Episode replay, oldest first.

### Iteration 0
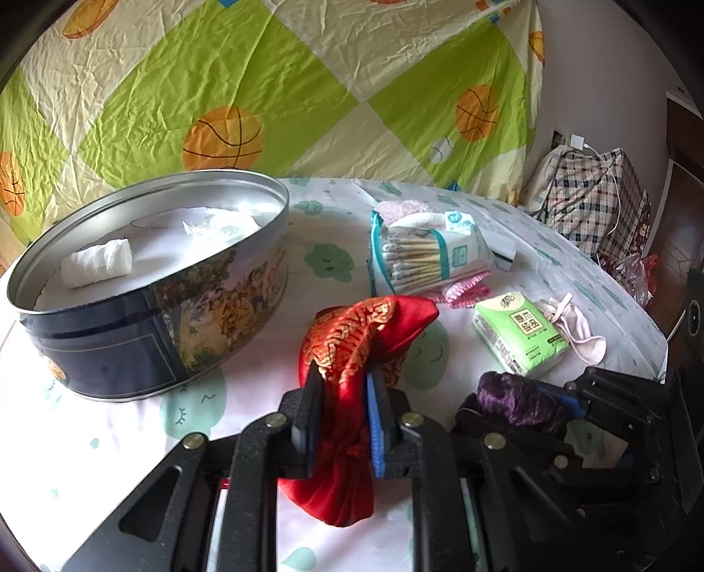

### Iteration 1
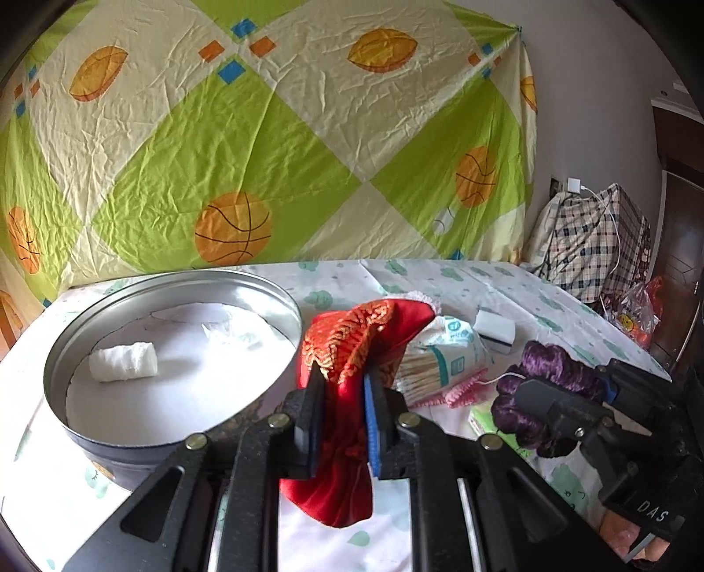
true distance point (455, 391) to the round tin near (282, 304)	195mm
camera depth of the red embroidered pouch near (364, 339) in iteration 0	116mm
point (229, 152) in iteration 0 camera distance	391mm
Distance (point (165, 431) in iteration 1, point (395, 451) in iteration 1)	198mm
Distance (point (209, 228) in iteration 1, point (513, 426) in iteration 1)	498mm
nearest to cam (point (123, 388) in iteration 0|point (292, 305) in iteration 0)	point (123, 388) in iteration 0
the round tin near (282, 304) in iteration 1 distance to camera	281mm
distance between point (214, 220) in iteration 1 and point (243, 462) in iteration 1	457mm
